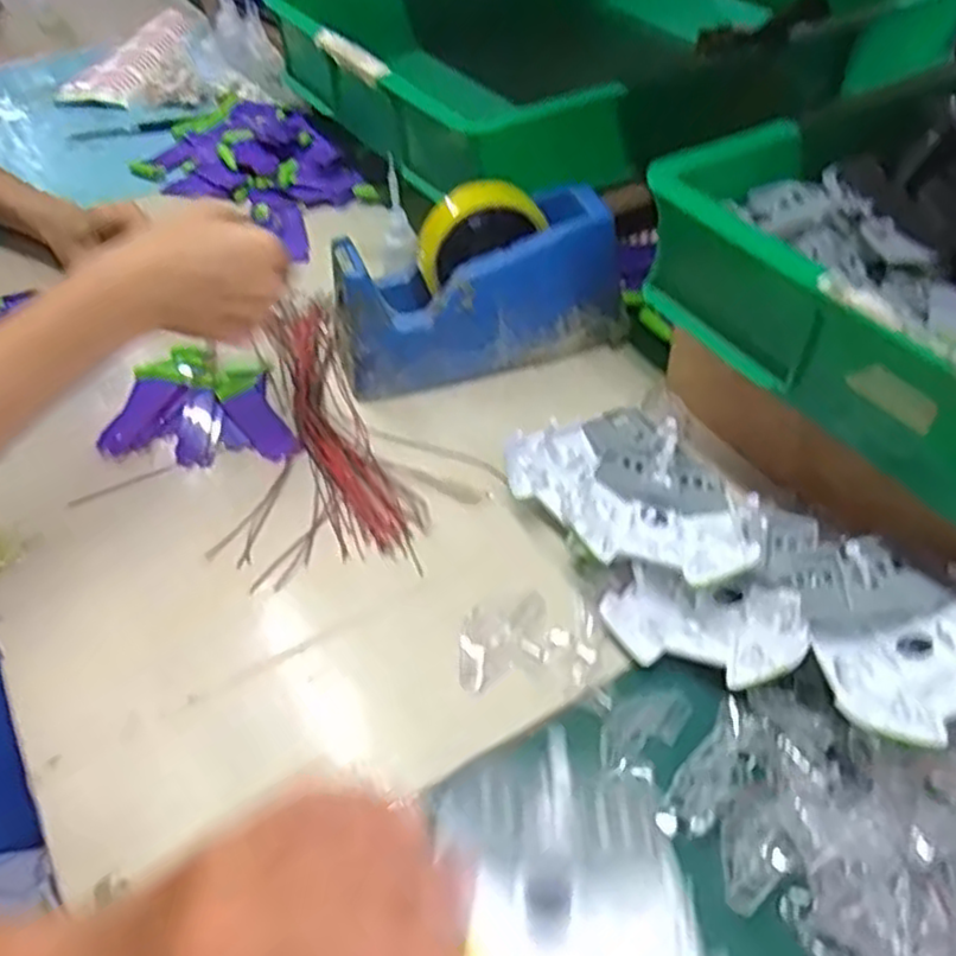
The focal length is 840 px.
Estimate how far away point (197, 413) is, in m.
0.570
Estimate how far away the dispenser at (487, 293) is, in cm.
57.9
